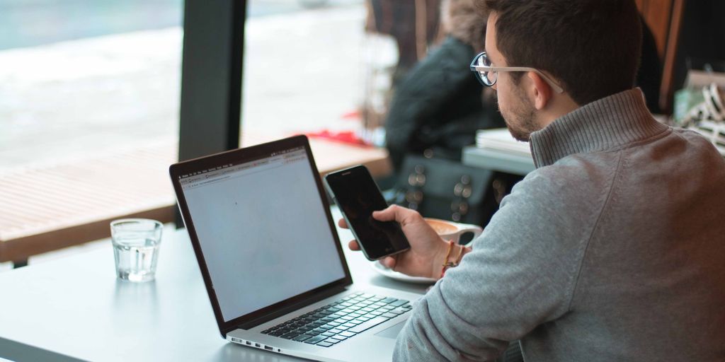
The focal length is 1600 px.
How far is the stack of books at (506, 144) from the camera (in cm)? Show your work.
Edge pixels: (476, 135), (529, 145)
Actual span ≈ 11.5 cm
Span in the image = √((529 - 476)² + (145 - 135)²) = 54 px
Distance from the camera = focal length · actual span / span in the image = 1600 · 11.5 / 54 = 340.7 cm
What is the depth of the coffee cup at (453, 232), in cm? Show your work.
Edge pixels: (425, 221), (482, 231)
Actual span ≈ 8.6 cm
Span in the image = √((482 - 425)² + (231 - 221)²) = 58 px
Distance from the camera = focal length · actual span / span in the image = 1600 · 8.6 / 58 = 237.2 cm
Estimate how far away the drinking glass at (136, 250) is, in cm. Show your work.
Edge pixels: (136, 218), (136, 282)
Actual span ≈ 9.2 cm
Span in the image = 282 - 218 = 64 px
Distance from the camera = focal length · actual span / span in the image = 1600 · 9.2 / 64 = 230.0 cm
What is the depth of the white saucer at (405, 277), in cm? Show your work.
Edge pixels: (373, 263), (434, 282)
Actual span ≈ 9.4 cm
Span in the image = √((434 - 373)² + (282 - 263)²) = 64 px
Distance from the camera = focal length · actual span / span in the image = 1600 · 9.4 / 64 = 235.0 cm
